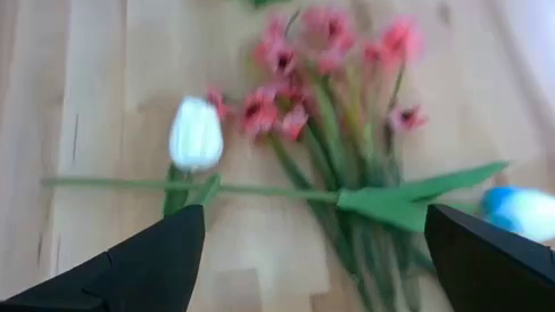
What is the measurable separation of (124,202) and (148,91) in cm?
8.7

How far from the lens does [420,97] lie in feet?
0.923

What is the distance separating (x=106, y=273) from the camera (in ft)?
0.219

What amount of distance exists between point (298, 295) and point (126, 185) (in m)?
0.138

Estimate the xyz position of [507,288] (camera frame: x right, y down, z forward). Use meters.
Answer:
(0.046, 0.027, 0.072)

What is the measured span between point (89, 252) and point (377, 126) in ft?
0.709

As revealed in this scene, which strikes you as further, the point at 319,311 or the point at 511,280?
the point at 319,311

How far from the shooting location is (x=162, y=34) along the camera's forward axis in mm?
311

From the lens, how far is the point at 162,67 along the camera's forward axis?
300 mm

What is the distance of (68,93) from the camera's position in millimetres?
294

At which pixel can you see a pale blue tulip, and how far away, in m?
(524, 212), 0.216 m

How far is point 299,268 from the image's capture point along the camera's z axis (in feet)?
0.790

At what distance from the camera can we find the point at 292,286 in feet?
0.778

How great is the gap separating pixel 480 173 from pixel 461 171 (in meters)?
0.014

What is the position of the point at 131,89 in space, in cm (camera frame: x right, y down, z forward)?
(-11.2, -5.1, 29.4)

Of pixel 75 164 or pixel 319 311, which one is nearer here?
pixel 319 311

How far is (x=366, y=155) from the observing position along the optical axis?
248mm

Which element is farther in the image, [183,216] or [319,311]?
[319,311]
